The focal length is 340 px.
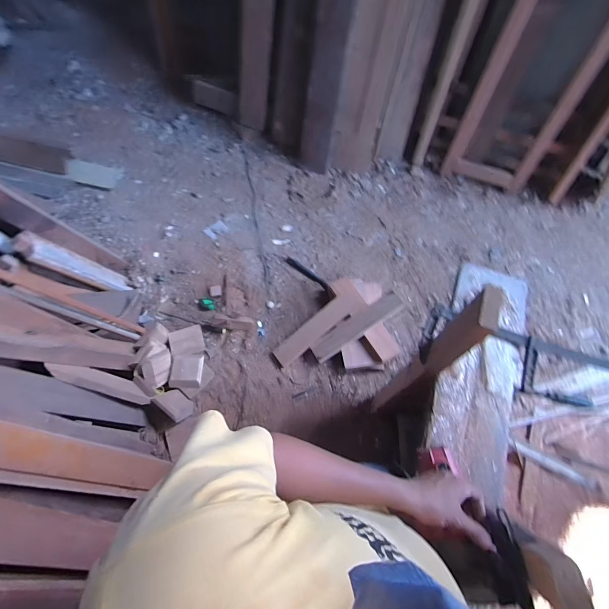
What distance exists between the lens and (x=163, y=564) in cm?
17.2

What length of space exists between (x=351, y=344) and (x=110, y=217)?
1565mm

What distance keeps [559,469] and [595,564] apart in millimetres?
262

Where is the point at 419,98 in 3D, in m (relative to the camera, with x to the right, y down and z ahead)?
(0.679, -1.214, 1.997)

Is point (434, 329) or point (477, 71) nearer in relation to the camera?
point (434, 329)

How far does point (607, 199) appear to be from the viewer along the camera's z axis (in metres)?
2.020

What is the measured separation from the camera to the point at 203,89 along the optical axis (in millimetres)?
2233

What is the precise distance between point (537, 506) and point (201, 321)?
1.483 m

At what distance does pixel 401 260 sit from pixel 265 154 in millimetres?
1151

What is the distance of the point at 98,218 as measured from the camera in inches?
76.90

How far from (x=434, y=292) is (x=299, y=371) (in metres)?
0.820

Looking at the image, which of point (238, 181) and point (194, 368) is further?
point (238, 181)

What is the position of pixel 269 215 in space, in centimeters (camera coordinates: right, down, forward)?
(-20.6, -52.7, 201.8)

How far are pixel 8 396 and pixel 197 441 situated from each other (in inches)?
40.58

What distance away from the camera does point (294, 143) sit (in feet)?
6.992

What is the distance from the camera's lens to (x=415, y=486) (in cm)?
49.8

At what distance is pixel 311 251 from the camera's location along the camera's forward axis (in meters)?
1.898

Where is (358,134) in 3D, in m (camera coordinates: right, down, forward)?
(0.327, -1.027, 2.047)

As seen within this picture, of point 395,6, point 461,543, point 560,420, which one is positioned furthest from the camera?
point 395,6

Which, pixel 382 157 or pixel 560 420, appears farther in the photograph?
pixel 382 157

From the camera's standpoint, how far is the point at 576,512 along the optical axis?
1.049m

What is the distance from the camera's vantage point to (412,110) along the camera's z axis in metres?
2.045

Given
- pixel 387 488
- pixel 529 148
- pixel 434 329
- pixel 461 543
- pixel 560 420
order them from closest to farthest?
pixel 387 488, pixel 461 543, pixel 434 329, pixel 560 420, pixel 529 148
